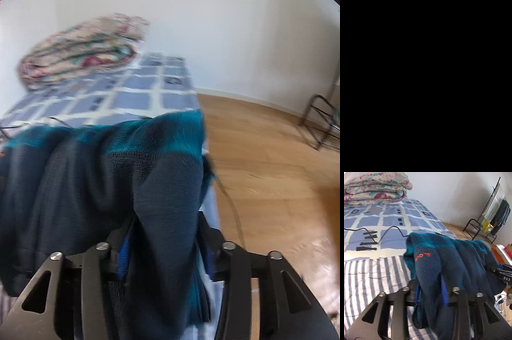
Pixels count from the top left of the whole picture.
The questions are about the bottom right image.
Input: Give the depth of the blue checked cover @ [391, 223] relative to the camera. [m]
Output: Estimated at 0.336 m.
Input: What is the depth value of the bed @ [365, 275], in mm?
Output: It's roughly 151 mm from the lens.
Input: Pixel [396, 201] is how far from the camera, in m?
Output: 0.540 m or so.
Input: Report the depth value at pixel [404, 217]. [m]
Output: It's roughly 0.413 m from the lens.
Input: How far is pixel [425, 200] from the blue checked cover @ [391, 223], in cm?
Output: They're about 104.6 cm apart.
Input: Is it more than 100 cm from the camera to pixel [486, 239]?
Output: Yep.
